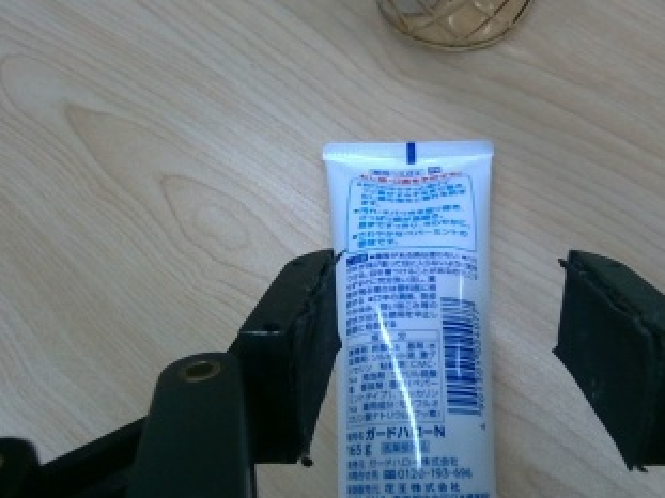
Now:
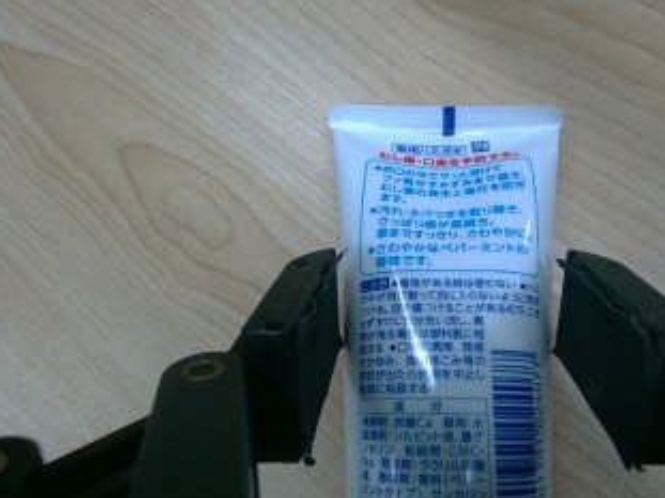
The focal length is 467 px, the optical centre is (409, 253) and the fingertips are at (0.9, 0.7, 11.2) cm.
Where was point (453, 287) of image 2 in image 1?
[413, 257]
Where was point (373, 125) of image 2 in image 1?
[355, 156]
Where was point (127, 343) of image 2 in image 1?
[160, 324]
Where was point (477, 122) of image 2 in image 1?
[432, 153]
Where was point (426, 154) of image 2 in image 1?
[395, 176]
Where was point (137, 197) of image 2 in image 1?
[173, 214]
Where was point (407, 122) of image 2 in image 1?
[380, 154]
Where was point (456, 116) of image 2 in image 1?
[416, 149]
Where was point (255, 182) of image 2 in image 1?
[265, 201]
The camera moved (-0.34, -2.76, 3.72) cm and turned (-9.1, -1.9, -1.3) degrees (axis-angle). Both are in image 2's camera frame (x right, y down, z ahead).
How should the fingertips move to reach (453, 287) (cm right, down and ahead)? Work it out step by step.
Match in image 1: (413, 257)
Lens distortion: small
Corrected for the turn = (413, 257) rotated by (9.1, 1.9, 1.3) degrees = (429, 183)
Shift in y = 183 − 287 = -104 px
Pixels from centre = 183 − 253 = -70 px
Depth = (focal length × move down − pixels from centre × move ahead) ÷ shift = (467 × (-2.76) − (-70) × 3.72) ÷ (-104) = (-1288.92 − (-260.4)) ÷ (-104) = -1028.52 ÷ (-104) = 9.9 cm
Right of the camera = (x − centre x) × depth ÷ focal length = (453 − 409) × 9.9 ÷ 467 = 0.9 cm
Down from the camera = (y − centre y) × depth ÷ focal length = (287 − 253) × 9.9 ÷ 467 = 0.7 cm
Offset = (right, down, depth) − fingertips = (0.9, 0.7, 9.9) − (0.9, 0.7, 11.2) = (0.0, 0.0, -1.3) cm
If I closed now, would that point be between the fingertips? yes
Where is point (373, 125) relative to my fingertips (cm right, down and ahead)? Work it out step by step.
Match in image 1: (355, 156)
Lens distortion: small
Corrected for the turn = (355, 156) rotated by (9.1, 1.9, 1.3) degrees = (372, 75)
Shift in y = 75 − 125 = -50 px
Pixels from centre = 75 − 253 = -178 px
Depth = (focal length × move down − pixels from centre × move ahead) ÷ shift = (467 × (-2.76) − (-178) × 3.72) ÷ (-50) = (-1288.92 − (-662.16)) ÷ (-50) = -626.76 ÷ (-50) = 12.5 cm
Right of the camera = (x − centre x) × depth ÷ focal length = (373 − 409) × 12.5 ÷ 467 = -1.0 cm
Down from the camera = (y − centre y) × depth ÷ focal length = (125 − 253) × 12.5 ÷ 467 = -3.4 cm
Offset = (right, down, depth) − fingertips = (-1.0, -3.4, 12.5) − (0.9, 0.7, 11.2) = (-1.9, -4.1, 1.3) cm
If I closed now, would that point be between the fingertips? no
